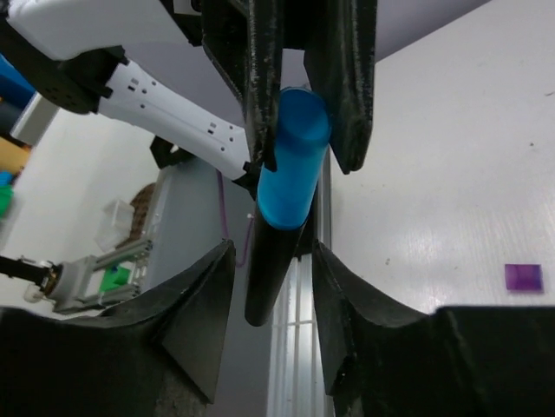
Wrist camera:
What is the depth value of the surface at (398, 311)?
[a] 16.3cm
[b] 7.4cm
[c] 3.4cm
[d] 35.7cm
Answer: [b]
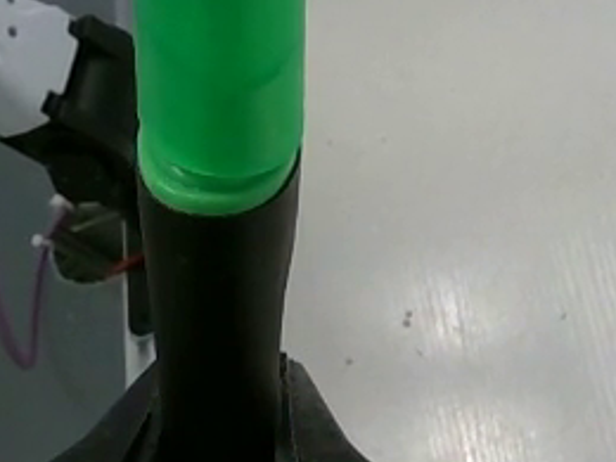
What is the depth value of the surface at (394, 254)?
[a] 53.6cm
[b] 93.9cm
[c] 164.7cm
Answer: [a]
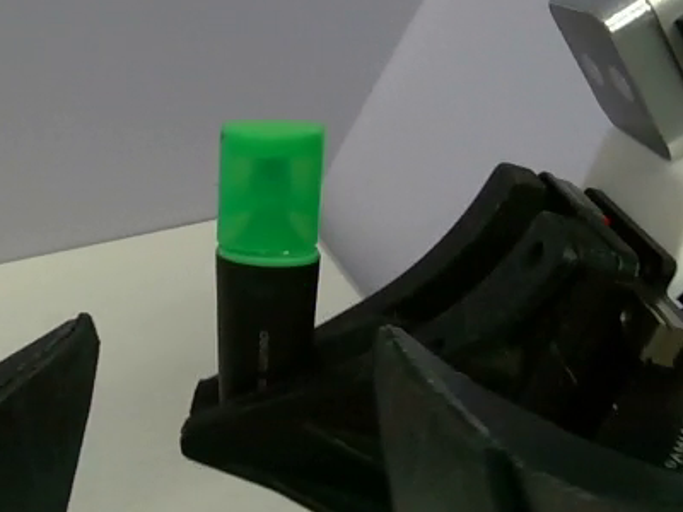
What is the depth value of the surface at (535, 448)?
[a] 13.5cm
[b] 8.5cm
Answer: [b]
